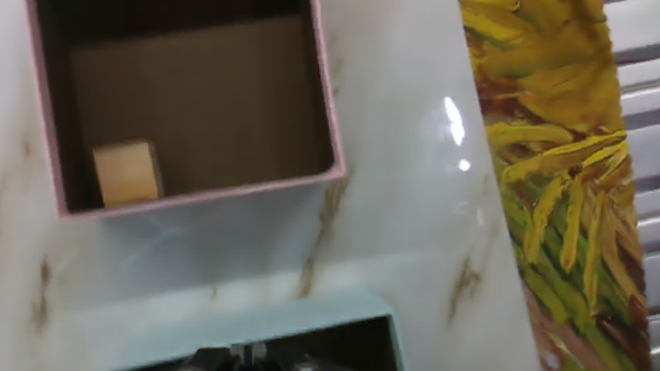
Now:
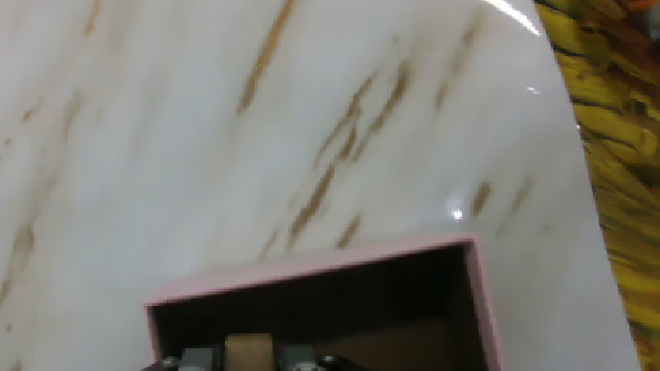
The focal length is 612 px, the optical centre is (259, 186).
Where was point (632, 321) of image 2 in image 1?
[467, 31]
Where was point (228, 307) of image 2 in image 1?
[111, 2]
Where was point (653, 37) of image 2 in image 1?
out of view
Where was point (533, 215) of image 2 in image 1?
out of view
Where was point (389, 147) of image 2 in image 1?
out of view
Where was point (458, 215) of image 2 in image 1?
out of view
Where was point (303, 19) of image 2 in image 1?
out of view
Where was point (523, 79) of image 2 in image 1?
out of view
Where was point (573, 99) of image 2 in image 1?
out of view
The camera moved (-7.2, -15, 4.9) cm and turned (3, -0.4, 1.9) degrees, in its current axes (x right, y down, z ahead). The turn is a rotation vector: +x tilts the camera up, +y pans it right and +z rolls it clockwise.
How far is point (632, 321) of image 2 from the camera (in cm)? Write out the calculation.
Same point in image 1: (467, 31)
Lens distortion: small
Corrected for the turn = (467, 31) rotated by (-3, 0.4, -1.9) degrees = (465, 58)
Shift in y = 58 - 321 = -263 px
Pixels from centre = 58 - 186 = -128 px
Depth = (focal length · move down - pixels from centre · move ahead) / shift = (612 · (-15) - (-128) · 4.9) / (-263) = (-9180 - (-627.2)) / (-263) = -8552.8 / (-263) = 32.5 cm
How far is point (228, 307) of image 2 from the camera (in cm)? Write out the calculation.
Same point in image 1: (111, 2)
Lens distortion: small
Corrected for the turn = (111, 2) rotated by (-3, 0.4, -1.9) degrees = (112, 42)
Shift in y = 42 - 307 = -265 px
Pixels from centre = 42 - 186 = -144 px
Depth = (focal length · move down - pixels from centre · move ahead) / shift = (612 · (-15) - (-144) · 4.9) / (-265) = (-9180 - (-705.6)) / (-265) = -8474.4 / (-265) = 32.0 cm
